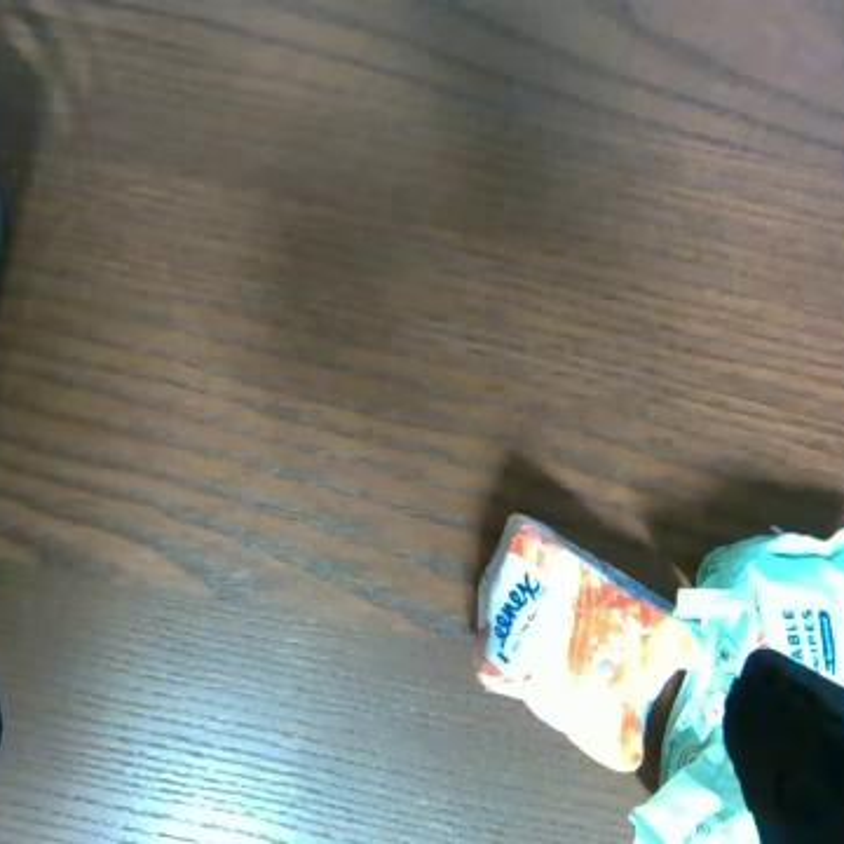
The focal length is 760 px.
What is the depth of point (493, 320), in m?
0.27
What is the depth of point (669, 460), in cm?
26.3
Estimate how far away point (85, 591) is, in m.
0.26
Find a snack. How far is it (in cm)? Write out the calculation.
Pixel: (591, 645)
Endpoints: (481, 588), (655, 695)
Apparent size = √((655 − 481)² + (695 − 588)²) = 204 px
Actual size ≈ 5.7 cm
Depth = focal length × actual size / apparent size = 760 × 5.7 / 204 = 21.2 cm
